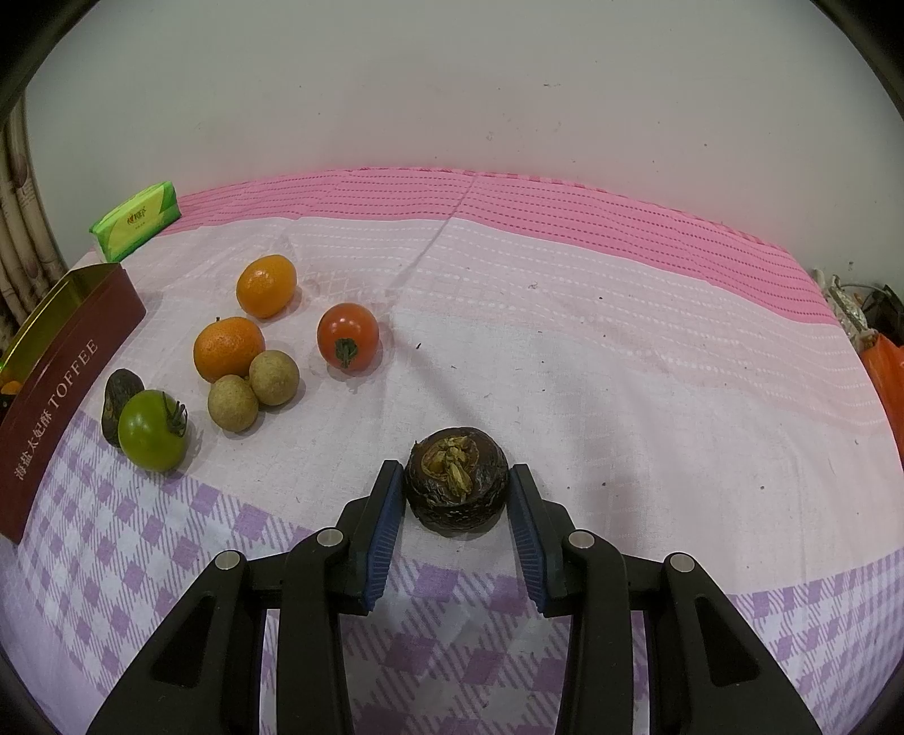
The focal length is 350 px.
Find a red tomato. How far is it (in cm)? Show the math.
Location: (346, 330)
Opposite edges: (338, 368), (356, 304)
Span in the image = √((356 - 338)² + (368 - 304)²) = 66 px
True span ≈ 2.9 cm
Distance = focal length · true span / span in the image = 350 · 2.9 / 66 = 15.4 cm
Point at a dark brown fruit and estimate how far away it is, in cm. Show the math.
Location: (456, 473)
Opposite edges: (404, 479), (508, 479)
Span in the image = 508 - 404 = 104 px
True span ≈ 3.4 cm
Distance = focal length · true span / span in the image = 350 · 3.4 / 104 = 11.4 cm
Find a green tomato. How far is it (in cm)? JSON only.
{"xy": [158, 411], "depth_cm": 11.0}
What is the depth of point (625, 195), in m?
0.333
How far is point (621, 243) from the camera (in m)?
0.259
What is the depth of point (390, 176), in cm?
34.5
